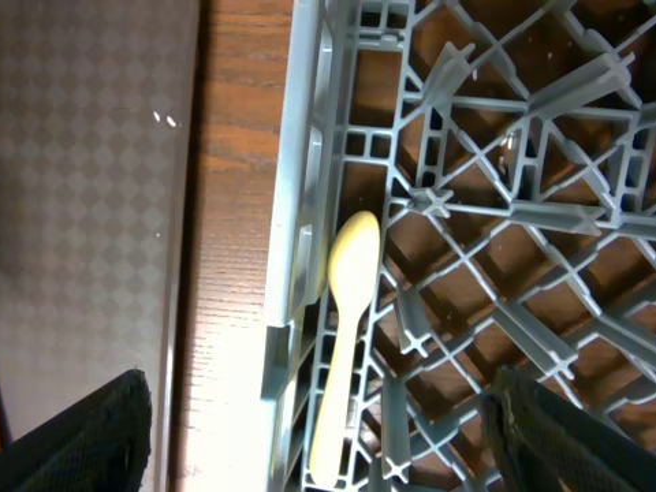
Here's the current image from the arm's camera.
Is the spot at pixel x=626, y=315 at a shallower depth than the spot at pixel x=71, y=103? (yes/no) Yes
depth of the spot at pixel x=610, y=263 Approximately 25 centimeters
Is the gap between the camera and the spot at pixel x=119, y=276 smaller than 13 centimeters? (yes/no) No
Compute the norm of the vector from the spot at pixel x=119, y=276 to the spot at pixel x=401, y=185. Approximately 19 centimeters
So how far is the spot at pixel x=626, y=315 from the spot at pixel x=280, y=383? Approximately 18 centimeters
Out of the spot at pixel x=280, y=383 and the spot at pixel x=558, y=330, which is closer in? The spot at pixel x=280, y=383
